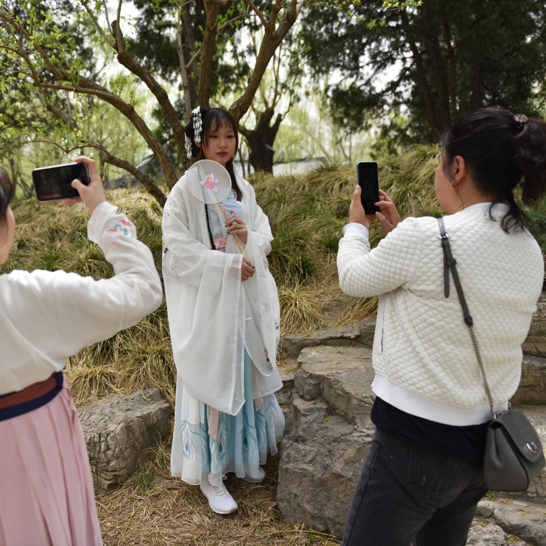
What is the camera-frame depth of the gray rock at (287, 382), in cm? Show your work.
Edge pixels: (288, 358), (284, 405)
Physical size across the view ≈ 29.5 cm
Size in the image = √((288 - 284)² + (405 - 358)²) = 47 px
Focal length ≈ 540 px
Distance from the camera = focal length × physical size / size in the image = 540 × 29.5 / 47 = 338.9 cm
